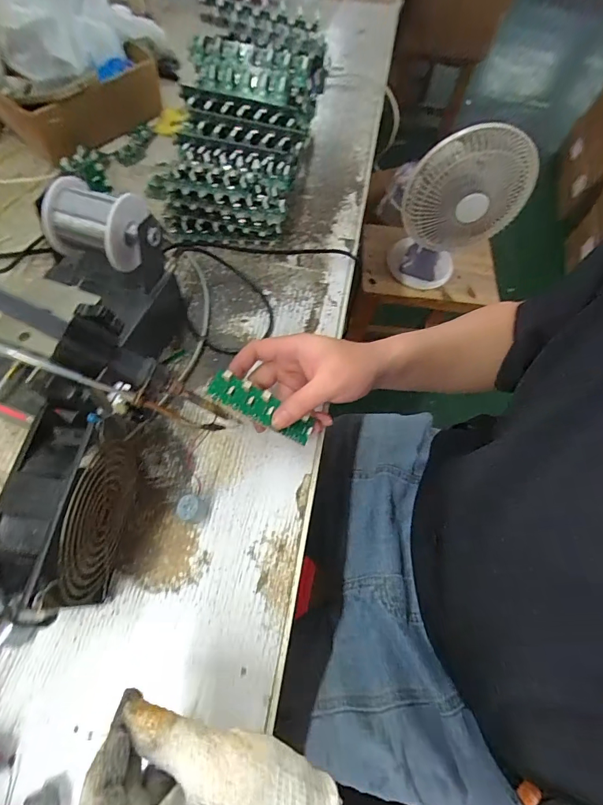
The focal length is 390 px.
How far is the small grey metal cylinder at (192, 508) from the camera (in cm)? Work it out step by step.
Opposite edges: (175, 509), (209, 509)
Physical span ≈ 3.0 cm
Span in pixels = 209 − 175 = 34 px
Distance = focal length × physical span ÷ span in pixels = 390 × 3.0 ÷ 34 = 34.4 cm
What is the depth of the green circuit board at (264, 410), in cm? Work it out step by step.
Opposite edges: (211, 380), (311, 433)
Physical span ≈ 10.0 cm
Span in pixels = √((311 − 211)² + (433 − 380)²) = 113 px
Distance = focal length × physical span ÷ span in pixels = 390 × 10.0 ÷ 113 = 34.5 cm
